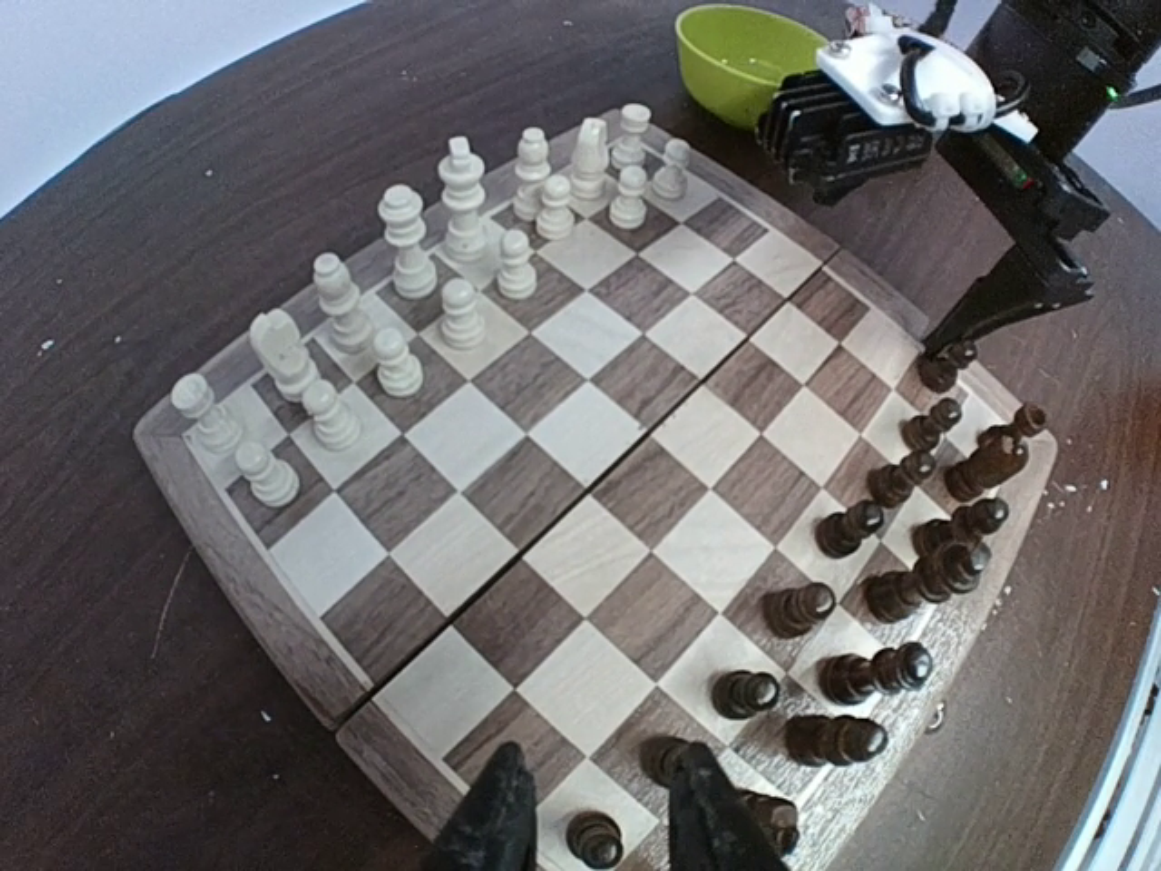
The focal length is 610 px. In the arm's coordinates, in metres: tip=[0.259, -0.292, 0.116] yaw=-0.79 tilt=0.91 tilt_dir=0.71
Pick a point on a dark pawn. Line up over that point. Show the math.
Dark pawn: at (594, 839)
Going straight down, the gripper lands at: (578, 760)
Error right in the picture ≈ 0.003 m
Error up in the picture ≈ -0.023 m
Picture right, in the arm's axes = (cos(yaw), sin(yaw)) = (cos(-0.79), sin(-0.79)) = (0.704, -0.710)
Picture up, in the arm's axes = (-sin(yaw), cos(yaw)) = (0.710, 0.704)
Move = error right × picture right + error up × picture up = 0.003 × (0.704, -0.710) + (-0.023) × (0.710, 0.704) = (-0.014, -0.018) m
New position = tip + move = (0.259, -0.292) + (-0.014, -0.018) = (0.245, -0.310) m
Length of the move = √((-0.014)² + (-0.018)²) = 0.023 m
Lined up already (within 0.02 m)? 0.023 ≥ 0.02, so no
